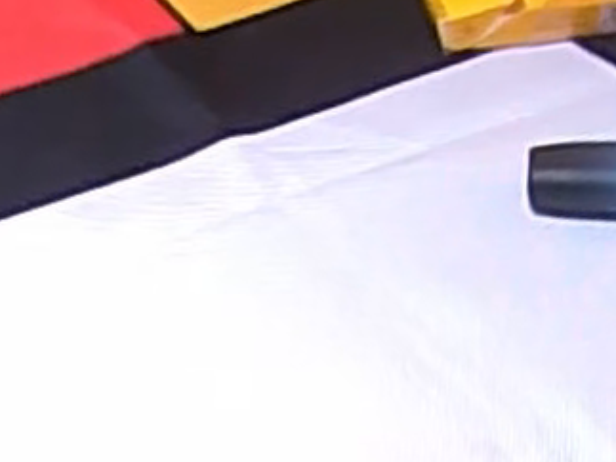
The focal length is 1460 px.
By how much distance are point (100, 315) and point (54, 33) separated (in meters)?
0.129

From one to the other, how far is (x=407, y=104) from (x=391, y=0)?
0.065 m

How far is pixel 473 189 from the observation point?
396mm

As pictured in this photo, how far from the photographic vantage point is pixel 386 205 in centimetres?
39.9

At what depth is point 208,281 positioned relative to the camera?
390 millimetres

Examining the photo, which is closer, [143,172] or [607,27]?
[143,172]

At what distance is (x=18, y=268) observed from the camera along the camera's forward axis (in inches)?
15.66

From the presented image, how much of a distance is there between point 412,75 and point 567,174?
0.274 feet

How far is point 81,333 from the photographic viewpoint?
1.298ft

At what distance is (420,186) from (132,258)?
81 millimetres

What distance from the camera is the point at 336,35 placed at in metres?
0.483

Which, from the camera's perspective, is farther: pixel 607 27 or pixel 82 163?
pixel 607 27

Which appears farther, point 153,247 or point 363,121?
point 363,121

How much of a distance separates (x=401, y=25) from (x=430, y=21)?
1.1 cm

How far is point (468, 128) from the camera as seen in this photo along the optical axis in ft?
1.405

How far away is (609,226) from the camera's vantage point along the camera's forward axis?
1.267ft

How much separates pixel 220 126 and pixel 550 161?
9.9 cm

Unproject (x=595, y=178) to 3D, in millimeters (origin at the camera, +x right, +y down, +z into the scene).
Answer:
(75, -14, 387)

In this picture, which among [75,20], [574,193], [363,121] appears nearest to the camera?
[574,193]

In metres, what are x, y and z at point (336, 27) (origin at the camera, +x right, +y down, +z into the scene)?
(0.009, -0.068, 0.489)

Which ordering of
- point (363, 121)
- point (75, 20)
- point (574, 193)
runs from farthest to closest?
point (75, 20), point (363, 121), point (574, 193)

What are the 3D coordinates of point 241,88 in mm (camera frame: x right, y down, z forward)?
(-20, -43, 448)

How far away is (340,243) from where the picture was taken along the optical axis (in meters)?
0.389
